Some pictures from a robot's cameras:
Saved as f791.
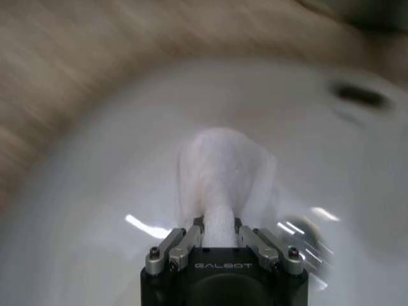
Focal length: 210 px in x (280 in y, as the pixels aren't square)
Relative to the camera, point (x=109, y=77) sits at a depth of 18cm.
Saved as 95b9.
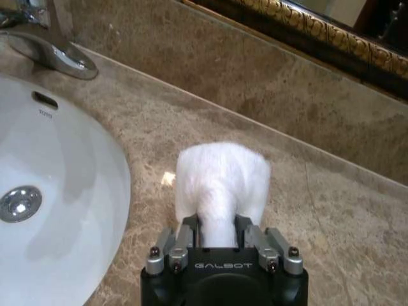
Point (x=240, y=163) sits 23cm from the camera.
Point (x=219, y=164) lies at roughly 22cm from the camera.
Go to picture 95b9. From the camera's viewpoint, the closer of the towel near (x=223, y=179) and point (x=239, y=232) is point (x=239, y=232).
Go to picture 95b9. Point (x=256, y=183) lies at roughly 23cm from the camera.
